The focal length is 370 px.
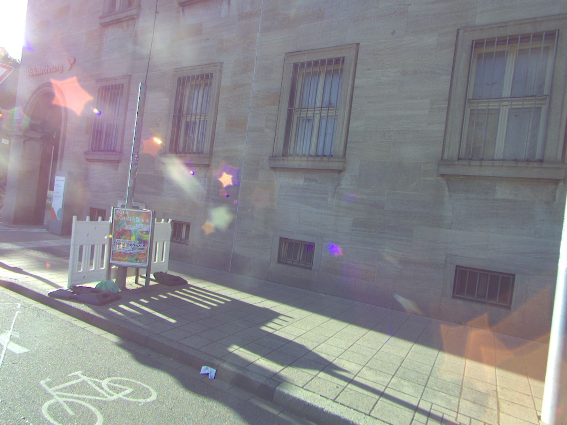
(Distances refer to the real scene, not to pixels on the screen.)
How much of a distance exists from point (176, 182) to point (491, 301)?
7201 mm

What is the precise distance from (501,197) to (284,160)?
12.8ft

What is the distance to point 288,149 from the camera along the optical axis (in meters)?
8.02

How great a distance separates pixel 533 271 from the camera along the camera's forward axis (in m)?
5.72

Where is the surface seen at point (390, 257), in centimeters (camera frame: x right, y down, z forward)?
(191, 77, 670)

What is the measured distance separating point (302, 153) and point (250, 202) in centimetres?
152

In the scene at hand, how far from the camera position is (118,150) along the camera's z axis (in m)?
10.4

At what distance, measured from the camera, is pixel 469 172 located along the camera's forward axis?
20.1 feet

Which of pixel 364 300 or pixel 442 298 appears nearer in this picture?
pixel 442 298

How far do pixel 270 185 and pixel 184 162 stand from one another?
8.34 ft

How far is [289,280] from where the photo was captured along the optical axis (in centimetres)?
758

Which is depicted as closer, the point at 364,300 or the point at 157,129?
the point at 364,300

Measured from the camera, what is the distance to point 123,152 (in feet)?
34.0

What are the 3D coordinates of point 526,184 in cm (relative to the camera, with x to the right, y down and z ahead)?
(371, -41, 584)

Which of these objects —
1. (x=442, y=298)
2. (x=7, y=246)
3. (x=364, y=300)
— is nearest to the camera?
(x=442, y=298)

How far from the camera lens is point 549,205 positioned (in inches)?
224

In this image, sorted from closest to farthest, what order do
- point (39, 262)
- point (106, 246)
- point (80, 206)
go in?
1. point (106, 246)
2. point (39, 262)
3. point (80, 206)

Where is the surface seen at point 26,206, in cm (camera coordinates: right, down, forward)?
(-975, -24, 1340)

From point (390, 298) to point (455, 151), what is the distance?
2.65 m

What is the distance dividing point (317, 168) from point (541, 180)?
3612 mm

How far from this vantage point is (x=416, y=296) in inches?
252

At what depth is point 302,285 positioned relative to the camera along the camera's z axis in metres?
7.43

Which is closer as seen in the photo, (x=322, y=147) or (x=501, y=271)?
(x=501, y=271)
